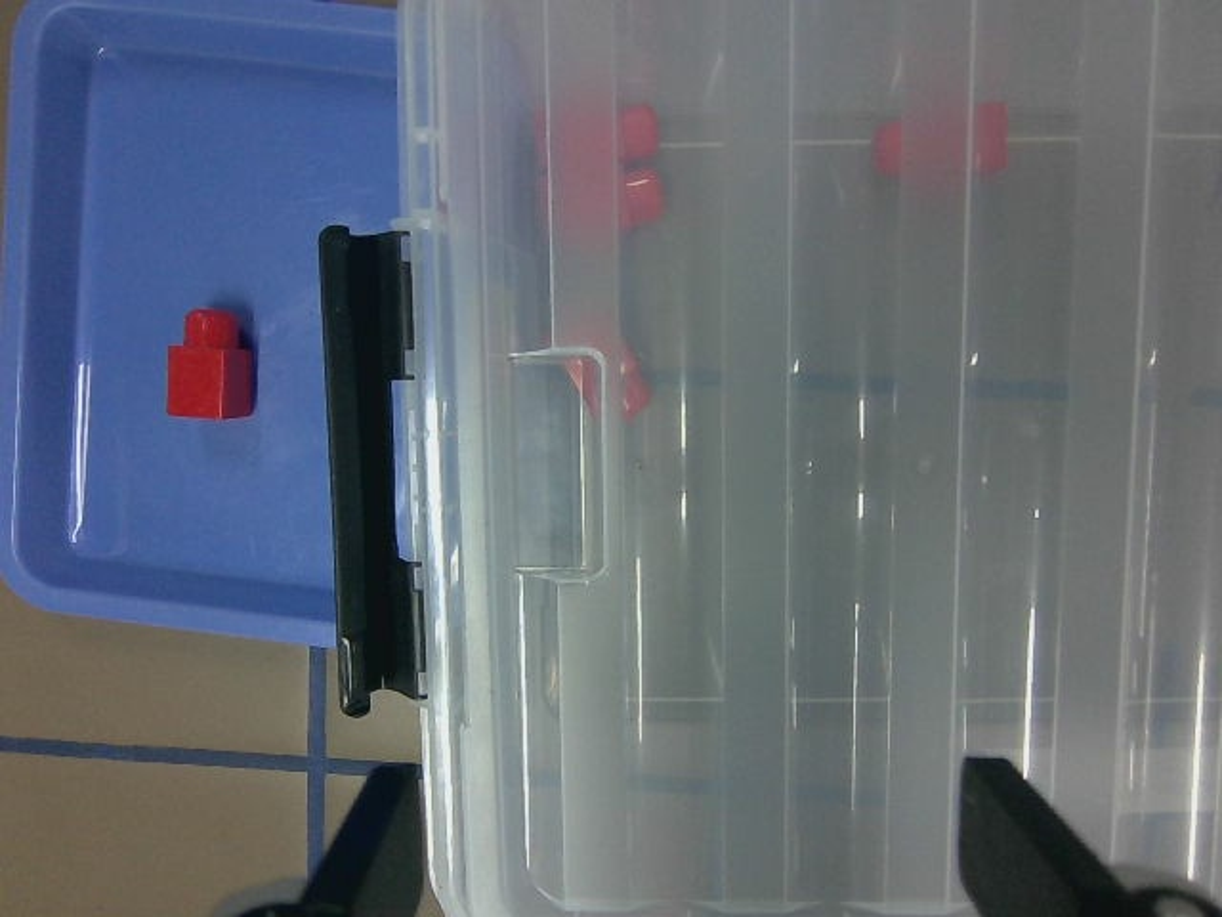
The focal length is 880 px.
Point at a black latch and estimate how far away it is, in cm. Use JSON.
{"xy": [373, 478], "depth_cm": 32.1}
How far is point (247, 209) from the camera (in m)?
0.48
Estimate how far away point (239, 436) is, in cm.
49.5
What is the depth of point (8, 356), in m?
0.46
